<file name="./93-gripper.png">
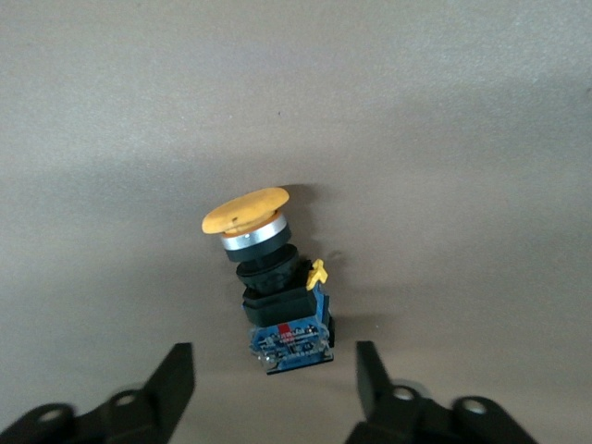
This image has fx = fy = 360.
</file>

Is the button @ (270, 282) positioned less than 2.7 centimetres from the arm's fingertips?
no
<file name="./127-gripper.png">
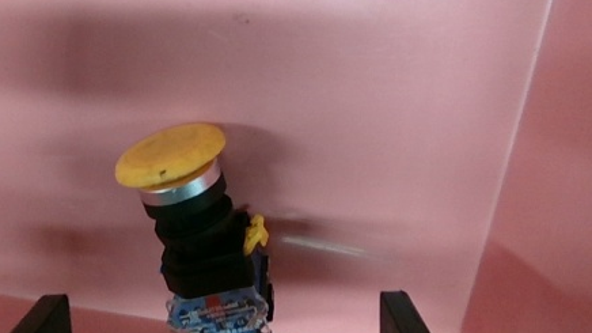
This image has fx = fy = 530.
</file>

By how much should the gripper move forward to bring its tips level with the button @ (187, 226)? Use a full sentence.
Along the gripper's pointing direction, the button @ (187, 226) lies ahead of the fingertips by 1.5 centimetres.
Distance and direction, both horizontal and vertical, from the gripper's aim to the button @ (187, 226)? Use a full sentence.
Lining the jaws up with the button @ (187, 226) requires a translation of 1.4 centimetres to the left and 2.0 centimetres up.
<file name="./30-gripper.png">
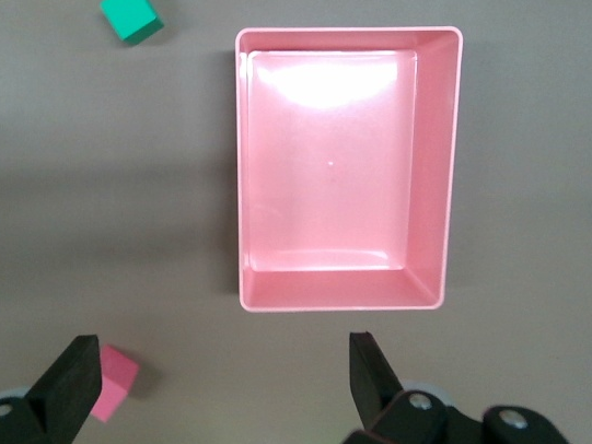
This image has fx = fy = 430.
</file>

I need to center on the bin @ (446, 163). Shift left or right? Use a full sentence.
Relative to the gripper, the bin @ (446, 163) is on the right.
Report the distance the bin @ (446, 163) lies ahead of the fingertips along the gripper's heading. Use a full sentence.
Along the tool axis, the bin @ (446, 163) sits beyond the tool tip by 32.0 centimetres.
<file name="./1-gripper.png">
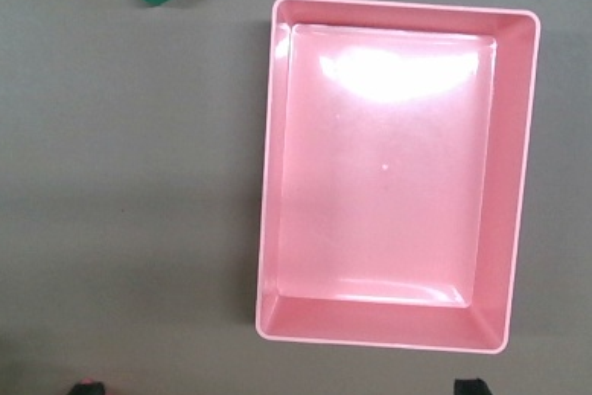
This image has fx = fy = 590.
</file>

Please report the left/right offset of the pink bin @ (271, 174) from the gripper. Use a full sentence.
The horizontal offset in the image from the tool tip to the pink bin @ (271, 174) is 3.2 centimetres to the left.
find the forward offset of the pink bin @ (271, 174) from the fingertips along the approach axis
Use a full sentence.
The approach depth from the fingertips to the pink bin @ (271, 174) is about 41.6 centimetres.
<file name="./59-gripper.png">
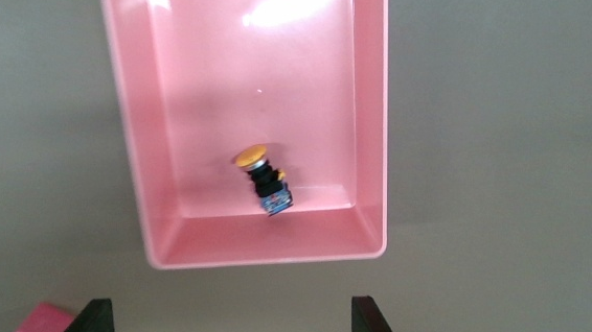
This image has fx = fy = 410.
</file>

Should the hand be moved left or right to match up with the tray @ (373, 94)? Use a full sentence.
In this image, the tray @ (373, 94) sits on the gripper's right.
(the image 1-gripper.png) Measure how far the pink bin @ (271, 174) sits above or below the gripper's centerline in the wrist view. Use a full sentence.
The TCP, moving up or down in the tool frame to center on the pink bin @ (271, 174), needs to go 1.2 centimetres up.
